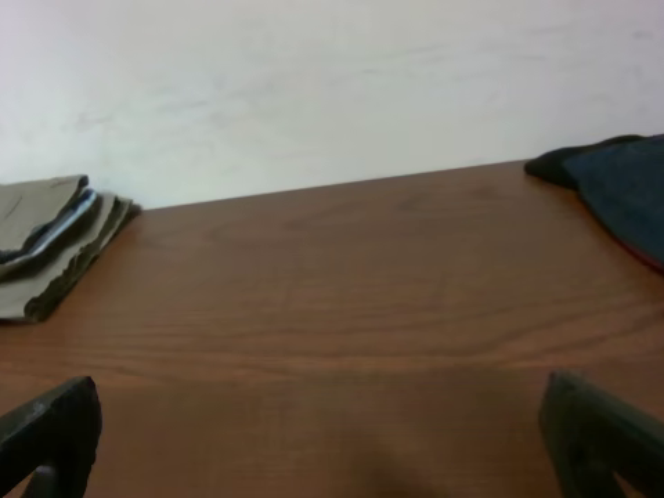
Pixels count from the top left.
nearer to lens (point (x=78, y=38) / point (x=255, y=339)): point (x=255, y=339)
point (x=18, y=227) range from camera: 52.3 cm
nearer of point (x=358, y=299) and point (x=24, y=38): point (x=358, y=299)
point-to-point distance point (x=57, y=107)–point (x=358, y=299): 49.5 cm
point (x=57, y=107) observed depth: 58.5 cm
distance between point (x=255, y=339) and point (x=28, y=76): 48.8 cm
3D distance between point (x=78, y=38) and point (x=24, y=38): 7.3 cm
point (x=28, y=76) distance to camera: 56.6 cm
